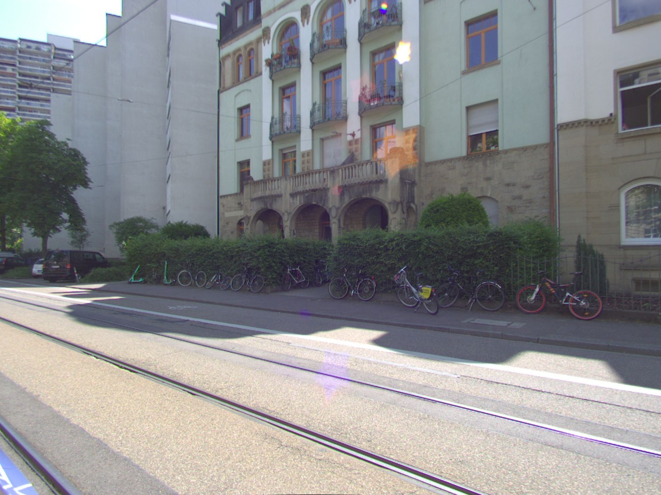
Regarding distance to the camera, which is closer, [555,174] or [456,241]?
[456,241]

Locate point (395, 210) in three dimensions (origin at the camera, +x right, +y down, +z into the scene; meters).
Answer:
(2.58, -1.44, 16.57)

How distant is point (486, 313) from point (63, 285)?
2438 cm

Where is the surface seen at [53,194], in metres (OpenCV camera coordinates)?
(-21.69, -4.09, 31.60)

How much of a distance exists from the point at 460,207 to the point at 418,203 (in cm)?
555

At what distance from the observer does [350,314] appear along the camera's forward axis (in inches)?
406

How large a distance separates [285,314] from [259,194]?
1182cm

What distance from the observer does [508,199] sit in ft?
51.9

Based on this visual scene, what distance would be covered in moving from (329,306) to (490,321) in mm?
4530

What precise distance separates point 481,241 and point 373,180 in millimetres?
7553

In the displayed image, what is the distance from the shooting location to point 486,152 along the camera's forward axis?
16.4 meters

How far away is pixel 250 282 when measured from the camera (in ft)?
50.3

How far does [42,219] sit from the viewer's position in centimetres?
3116

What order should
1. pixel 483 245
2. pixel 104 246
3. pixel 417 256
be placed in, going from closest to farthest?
pixel 483 245, pixel 417 256, pixel 104 246

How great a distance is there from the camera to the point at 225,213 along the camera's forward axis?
26.9 metres

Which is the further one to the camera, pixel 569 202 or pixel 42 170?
pixel 42 170

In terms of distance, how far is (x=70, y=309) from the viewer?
1162 cm

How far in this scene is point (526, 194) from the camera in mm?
15453

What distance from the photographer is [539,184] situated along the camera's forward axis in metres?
15.2

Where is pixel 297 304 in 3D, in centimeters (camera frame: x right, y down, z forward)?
(-101, 169, 1259)

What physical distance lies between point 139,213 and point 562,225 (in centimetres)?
3425

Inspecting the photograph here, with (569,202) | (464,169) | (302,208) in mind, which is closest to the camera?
(569,202)

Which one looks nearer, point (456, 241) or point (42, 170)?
point (456, 241)
